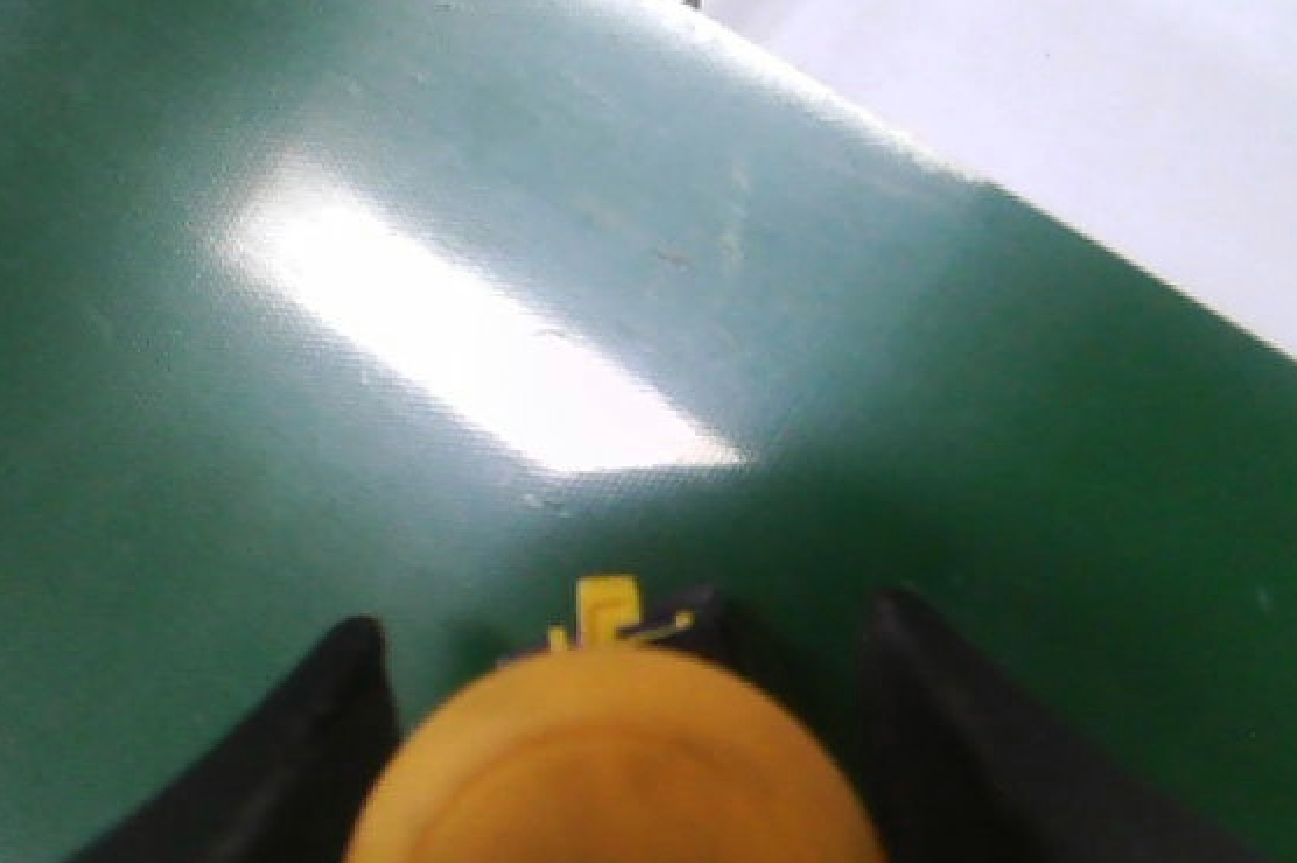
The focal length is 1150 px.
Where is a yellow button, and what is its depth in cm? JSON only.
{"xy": [617, 829], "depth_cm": 8.3}
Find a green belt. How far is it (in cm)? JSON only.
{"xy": [341, 316], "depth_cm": 15.7}
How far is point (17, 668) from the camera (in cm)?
15.3
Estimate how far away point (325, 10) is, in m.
0.16
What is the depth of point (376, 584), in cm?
15.2
